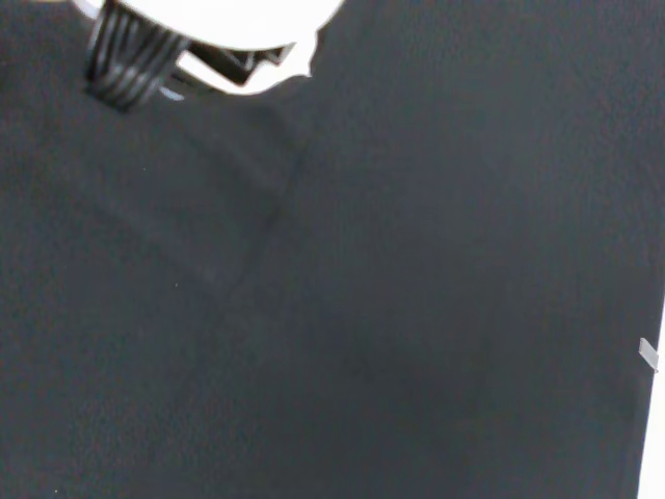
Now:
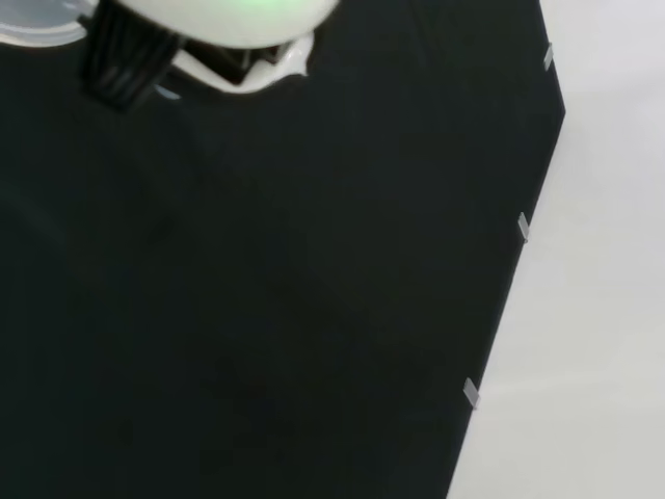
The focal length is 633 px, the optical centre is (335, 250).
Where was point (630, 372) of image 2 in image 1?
out of view
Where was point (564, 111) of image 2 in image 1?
out of view
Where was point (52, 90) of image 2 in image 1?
[133, 117]
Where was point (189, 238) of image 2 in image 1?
[296, 239]
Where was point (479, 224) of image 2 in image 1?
[619, 171]
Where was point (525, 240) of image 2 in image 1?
out of view
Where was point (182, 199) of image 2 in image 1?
[281, 200]
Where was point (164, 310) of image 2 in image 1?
[285, 315]
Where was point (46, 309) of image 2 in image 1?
[167, 330]
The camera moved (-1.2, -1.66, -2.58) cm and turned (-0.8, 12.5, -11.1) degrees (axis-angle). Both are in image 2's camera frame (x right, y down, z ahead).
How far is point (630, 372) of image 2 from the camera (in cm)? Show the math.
In image 1: out of view, so can't triangulate
Depth ~ 66.2 cm
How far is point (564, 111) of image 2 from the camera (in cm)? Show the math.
In image 1: out of view, so can't triangulate
Depth ~ 100.1 cm
